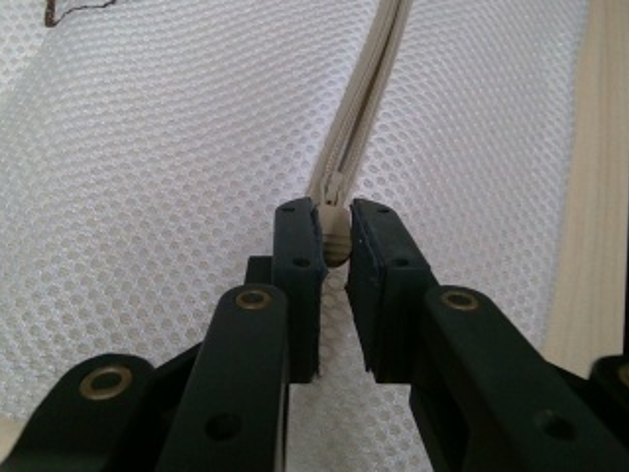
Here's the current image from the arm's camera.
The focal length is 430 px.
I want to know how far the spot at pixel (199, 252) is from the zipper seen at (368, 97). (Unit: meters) 0.08
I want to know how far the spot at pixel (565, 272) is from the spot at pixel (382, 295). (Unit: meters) 0.10
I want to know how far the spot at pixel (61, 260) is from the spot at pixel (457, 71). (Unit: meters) 0.16
